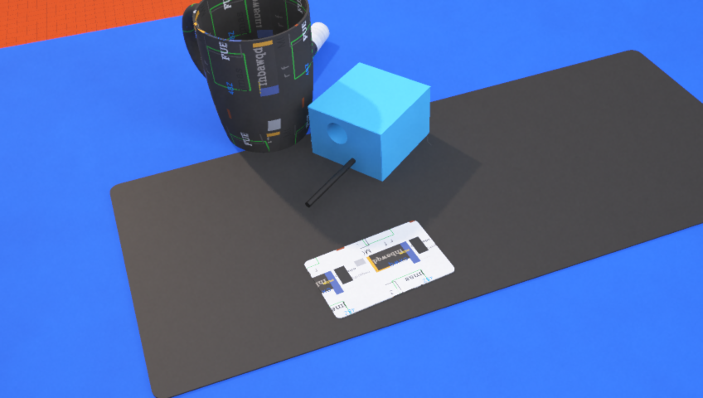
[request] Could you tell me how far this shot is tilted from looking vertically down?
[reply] About 47°
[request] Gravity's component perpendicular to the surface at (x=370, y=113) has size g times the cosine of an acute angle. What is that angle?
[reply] About 0°
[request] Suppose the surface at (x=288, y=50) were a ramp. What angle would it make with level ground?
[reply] About 90°
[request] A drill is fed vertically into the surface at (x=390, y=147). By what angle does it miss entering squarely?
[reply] About 90°
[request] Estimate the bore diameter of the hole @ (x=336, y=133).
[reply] About 1.8 centimeters
